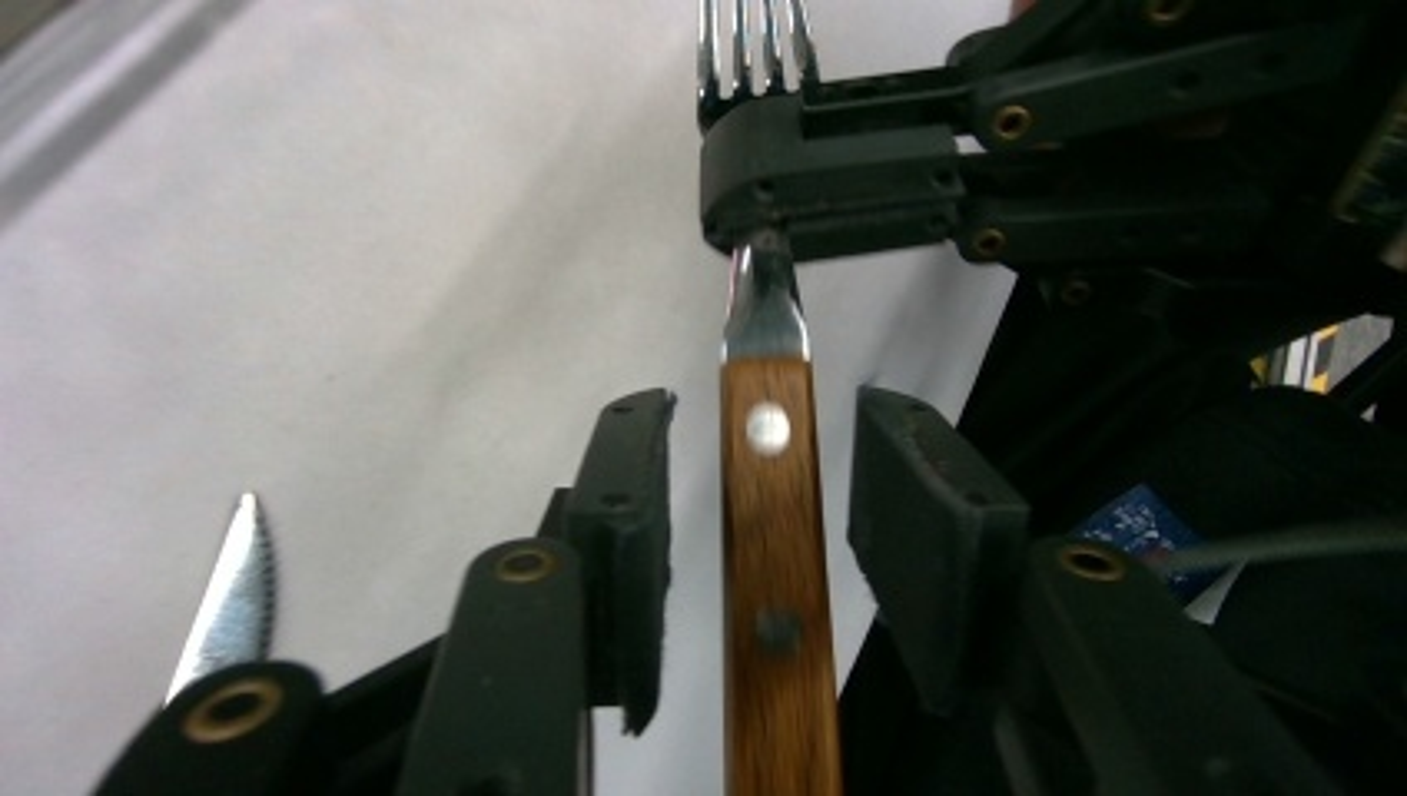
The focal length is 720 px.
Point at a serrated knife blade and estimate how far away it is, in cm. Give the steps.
Pixel: (230, 598)
Edge pixels: (205, 595), (273, 620)
Size in the image = sqrt((273 - 205)^2 + (620 - 595)^2) = 72 px
Real size ≈ 1.5 cm
Distance = focal length * real size / size in the image = 720 * 1.5 / 72 = 15.0 cm
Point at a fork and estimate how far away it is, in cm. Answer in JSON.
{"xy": [764, 499], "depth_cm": 9.9}
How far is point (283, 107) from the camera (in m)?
0.18
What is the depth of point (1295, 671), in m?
0.22
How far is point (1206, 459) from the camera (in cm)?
27.5
